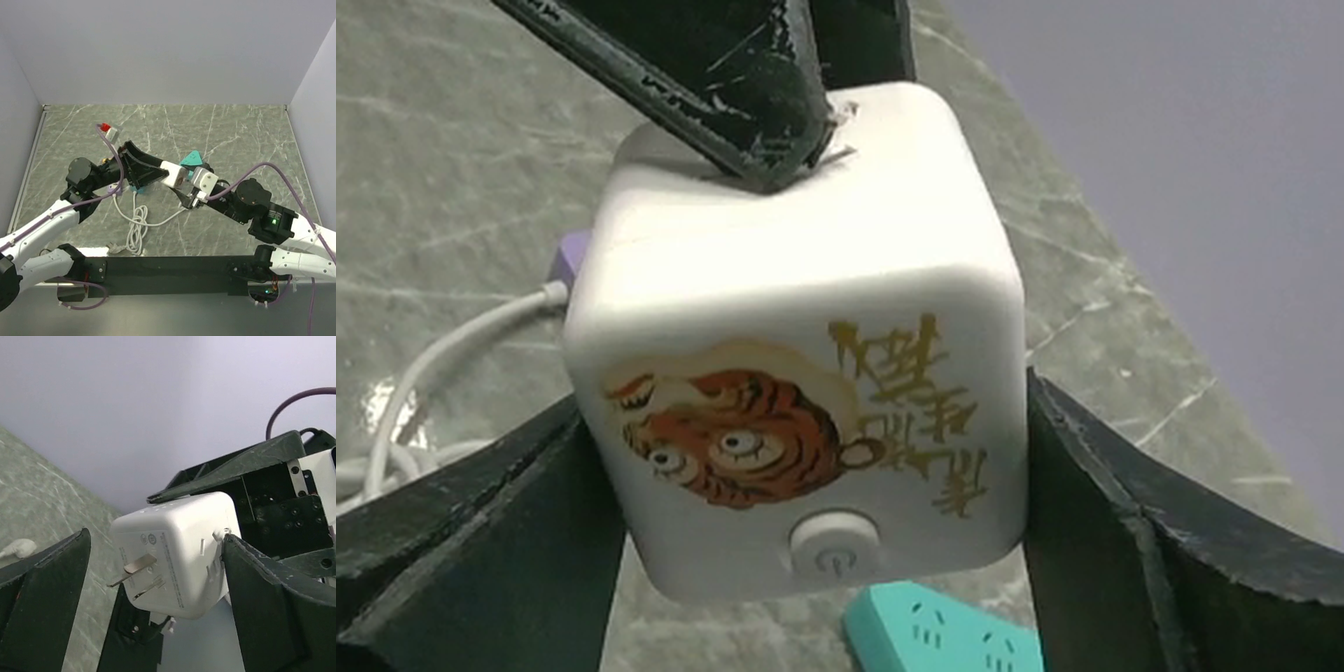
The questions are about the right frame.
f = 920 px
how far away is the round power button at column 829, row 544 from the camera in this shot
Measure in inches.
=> 4.8
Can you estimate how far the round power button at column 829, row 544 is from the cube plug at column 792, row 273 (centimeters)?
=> 3.9
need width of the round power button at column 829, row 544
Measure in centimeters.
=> 1.2
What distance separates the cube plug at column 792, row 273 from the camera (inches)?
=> 4.2
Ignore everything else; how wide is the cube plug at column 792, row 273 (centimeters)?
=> 5.5
